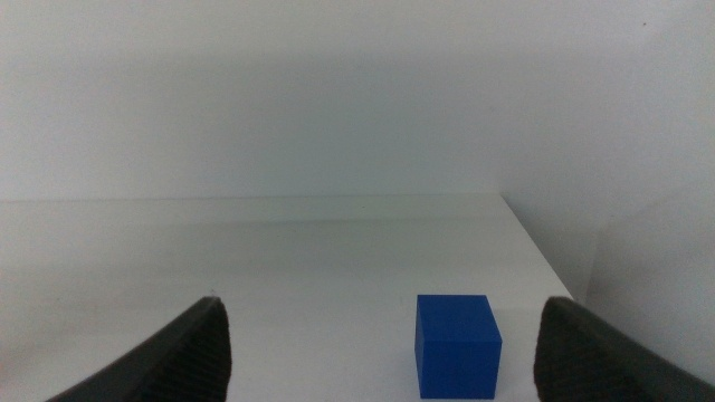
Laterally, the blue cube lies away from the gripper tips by 5.7 centimeters to the right.
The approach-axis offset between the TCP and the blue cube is 16.3 centimeters.
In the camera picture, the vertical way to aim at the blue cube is down.
